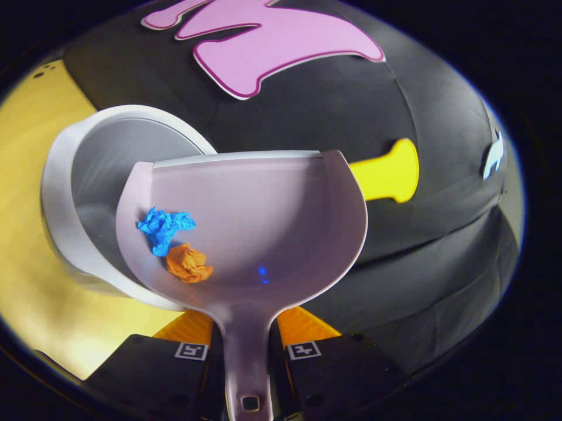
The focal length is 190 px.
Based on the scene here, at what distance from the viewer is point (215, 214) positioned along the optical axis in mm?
157

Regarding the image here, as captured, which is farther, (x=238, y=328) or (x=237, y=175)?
(x=237, y=175)

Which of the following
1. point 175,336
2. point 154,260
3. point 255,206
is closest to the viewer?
point 175,336

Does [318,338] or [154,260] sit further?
[154,260]

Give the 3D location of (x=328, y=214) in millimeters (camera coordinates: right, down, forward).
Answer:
(46, 4, 174)

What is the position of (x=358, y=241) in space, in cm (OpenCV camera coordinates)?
(5.9, 2.5, 13.1)

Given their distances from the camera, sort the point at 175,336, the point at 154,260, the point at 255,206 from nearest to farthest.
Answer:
the point at 175,336 → the point at 154,260 → the point at 255,206

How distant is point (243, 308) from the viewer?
0.353ft

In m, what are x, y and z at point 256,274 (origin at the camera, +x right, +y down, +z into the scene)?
(-0.019, 0.061, 0.148)

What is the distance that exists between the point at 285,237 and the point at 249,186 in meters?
0.061

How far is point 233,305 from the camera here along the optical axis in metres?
0.110

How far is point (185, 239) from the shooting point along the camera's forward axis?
14.7 centimetres

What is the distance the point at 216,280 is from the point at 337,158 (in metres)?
0.170

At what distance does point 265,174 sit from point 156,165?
114 mm

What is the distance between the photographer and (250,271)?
0.148 m

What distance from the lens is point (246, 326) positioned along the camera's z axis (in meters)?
0.091

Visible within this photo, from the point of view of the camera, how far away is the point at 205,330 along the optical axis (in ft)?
0.263

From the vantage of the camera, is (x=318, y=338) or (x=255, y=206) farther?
(x=255, y=206)

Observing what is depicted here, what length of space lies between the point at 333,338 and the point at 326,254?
8.8 cm

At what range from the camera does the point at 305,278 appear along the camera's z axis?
140 mm

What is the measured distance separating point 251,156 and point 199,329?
166mm

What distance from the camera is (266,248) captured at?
0.519 feet
